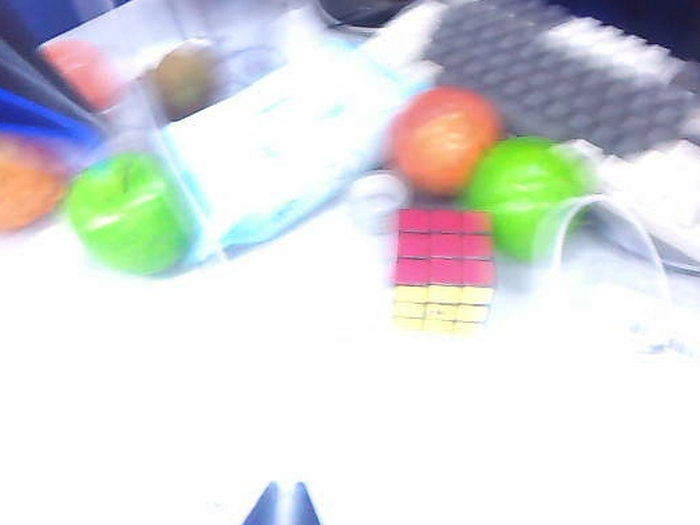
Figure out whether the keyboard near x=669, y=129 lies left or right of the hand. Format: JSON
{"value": "right"}
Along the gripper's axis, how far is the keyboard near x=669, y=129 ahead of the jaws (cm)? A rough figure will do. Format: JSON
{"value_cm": 34}
